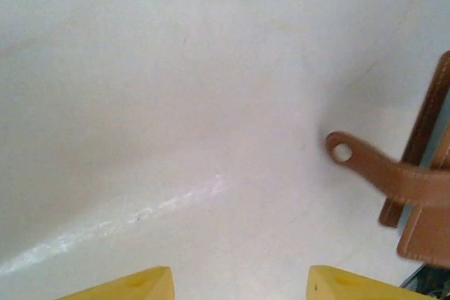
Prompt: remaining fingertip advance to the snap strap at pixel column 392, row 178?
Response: roughly 5.7 centimetres

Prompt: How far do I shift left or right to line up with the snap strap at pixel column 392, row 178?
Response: 7.1 centimetres right

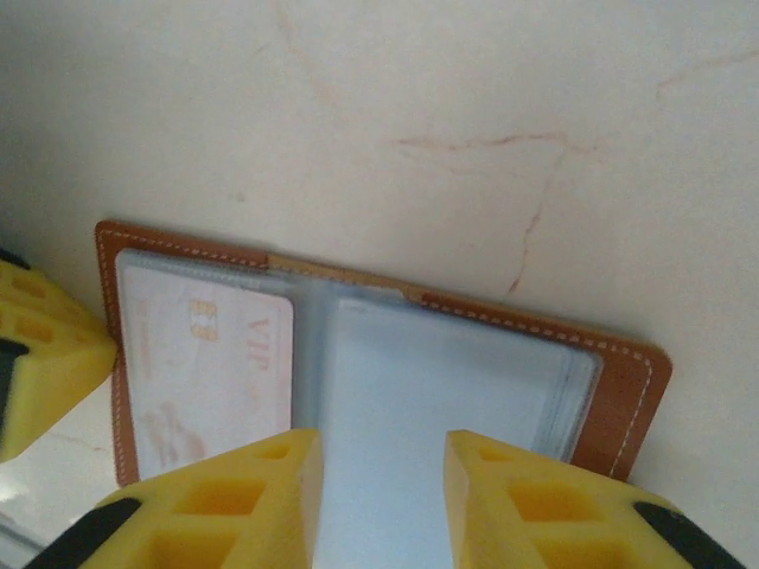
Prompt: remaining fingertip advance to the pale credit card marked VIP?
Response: roughly 4.1 centimetres

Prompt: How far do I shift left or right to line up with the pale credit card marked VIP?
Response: 5.2 centimetres left

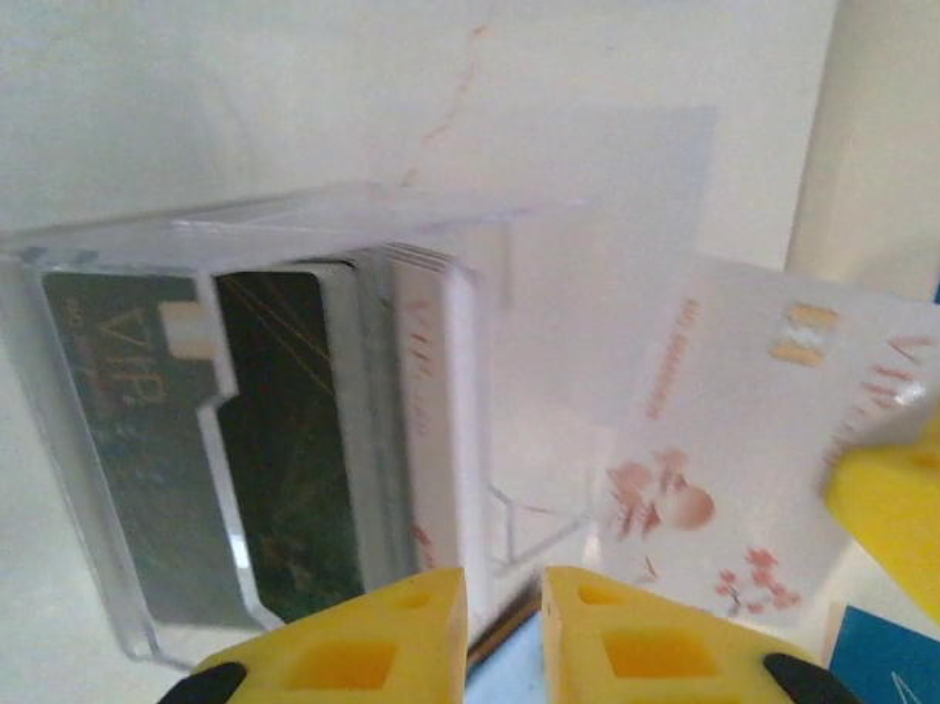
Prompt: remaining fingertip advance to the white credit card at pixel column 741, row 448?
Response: roughly 3.6 centimetres

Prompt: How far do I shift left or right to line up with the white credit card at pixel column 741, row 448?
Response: 4.9 centimetres right

